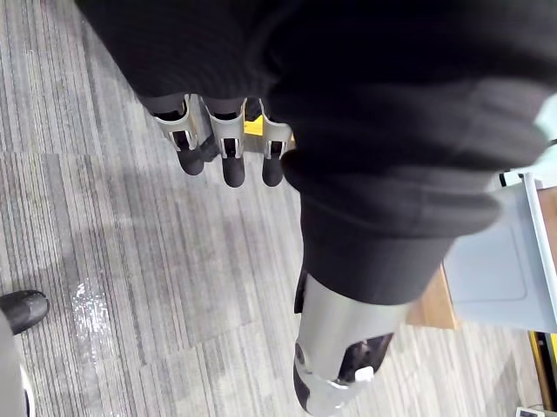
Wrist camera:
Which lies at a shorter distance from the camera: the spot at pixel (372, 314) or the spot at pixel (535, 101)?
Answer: spot at pixel (535, 101)
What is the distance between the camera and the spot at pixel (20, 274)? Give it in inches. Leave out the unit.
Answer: 17.8
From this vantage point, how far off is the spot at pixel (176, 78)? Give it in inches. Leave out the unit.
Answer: 3.1
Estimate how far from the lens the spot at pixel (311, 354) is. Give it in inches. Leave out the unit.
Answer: 4.0
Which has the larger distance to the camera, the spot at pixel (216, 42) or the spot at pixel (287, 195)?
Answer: spot at pixel (287, 195)
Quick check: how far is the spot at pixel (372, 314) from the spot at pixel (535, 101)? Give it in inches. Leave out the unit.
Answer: 2.4
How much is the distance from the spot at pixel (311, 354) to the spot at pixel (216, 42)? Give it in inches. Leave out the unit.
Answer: 4.1
